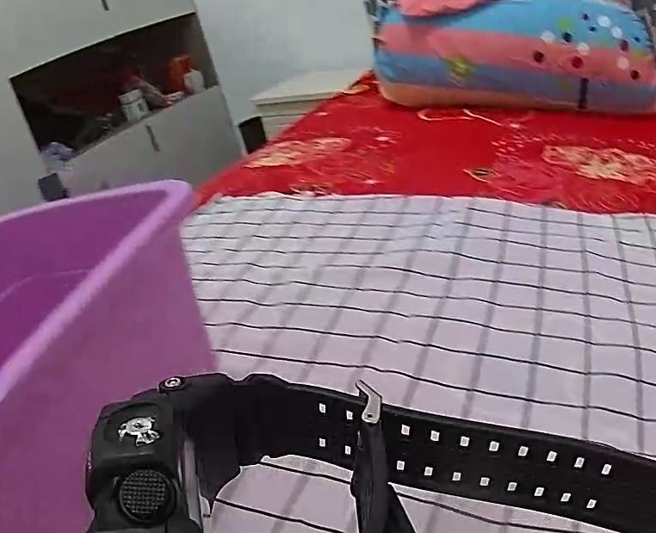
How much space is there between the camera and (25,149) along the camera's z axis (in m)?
1.54

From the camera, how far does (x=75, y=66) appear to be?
2.14m

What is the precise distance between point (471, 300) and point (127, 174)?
176.6 centimetres

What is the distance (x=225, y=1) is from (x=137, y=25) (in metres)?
0.43

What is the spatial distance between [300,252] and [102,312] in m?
0.39

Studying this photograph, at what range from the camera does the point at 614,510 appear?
0.10m

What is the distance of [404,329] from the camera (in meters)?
0.47

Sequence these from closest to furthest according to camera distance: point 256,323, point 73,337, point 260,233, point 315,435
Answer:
point 315,435 < point 73,337 < point 256,323 < point 260,233

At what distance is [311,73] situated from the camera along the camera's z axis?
7.222ft

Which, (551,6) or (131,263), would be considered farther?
(551,6)

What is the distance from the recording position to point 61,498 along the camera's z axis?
0.23 meters

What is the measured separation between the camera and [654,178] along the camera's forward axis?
2.366ft

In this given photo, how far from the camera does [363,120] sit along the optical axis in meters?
1.17

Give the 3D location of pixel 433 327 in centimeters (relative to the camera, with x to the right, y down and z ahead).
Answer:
(9.5, 5.2, 46.9)

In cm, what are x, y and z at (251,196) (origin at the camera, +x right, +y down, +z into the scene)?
(-12.1, -11.5, 85.3)

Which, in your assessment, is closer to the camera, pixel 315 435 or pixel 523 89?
pixel 315 435

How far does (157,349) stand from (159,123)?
1.97 m

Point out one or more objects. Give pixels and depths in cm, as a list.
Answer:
- checked bedspread [592,325]: 44.6 cm
- black watch [162,505]: 7.8 cm
